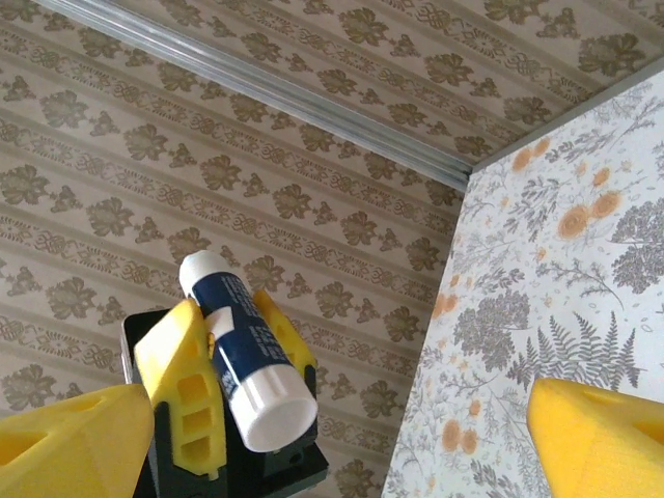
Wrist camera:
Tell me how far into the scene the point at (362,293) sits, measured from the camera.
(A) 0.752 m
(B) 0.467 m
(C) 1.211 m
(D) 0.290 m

A

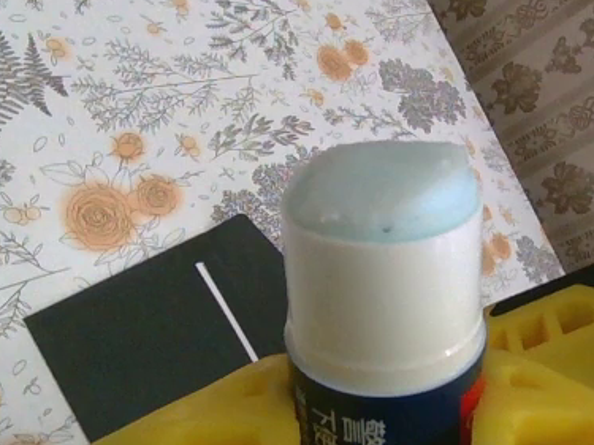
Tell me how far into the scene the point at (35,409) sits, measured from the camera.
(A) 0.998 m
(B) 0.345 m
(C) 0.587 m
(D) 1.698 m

B

